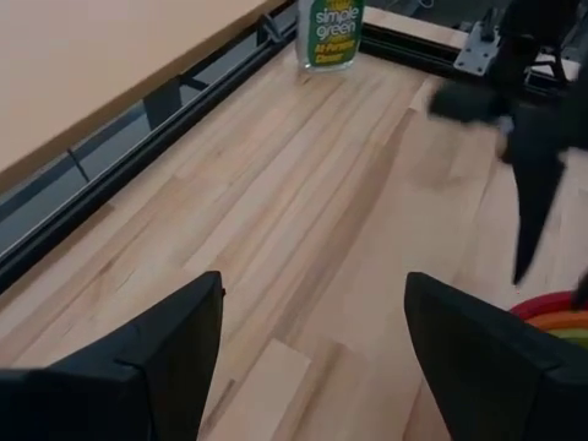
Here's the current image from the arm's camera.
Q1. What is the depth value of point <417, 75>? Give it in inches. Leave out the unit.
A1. 27.4

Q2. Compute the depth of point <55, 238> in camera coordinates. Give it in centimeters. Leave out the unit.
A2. 42.3

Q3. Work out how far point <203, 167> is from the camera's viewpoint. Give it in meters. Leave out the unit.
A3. 0.517

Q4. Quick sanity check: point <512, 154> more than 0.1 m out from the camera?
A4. yes

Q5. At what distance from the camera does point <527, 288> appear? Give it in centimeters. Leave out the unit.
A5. 42.7

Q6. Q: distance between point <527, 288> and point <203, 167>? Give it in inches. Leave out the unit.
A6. 16.0

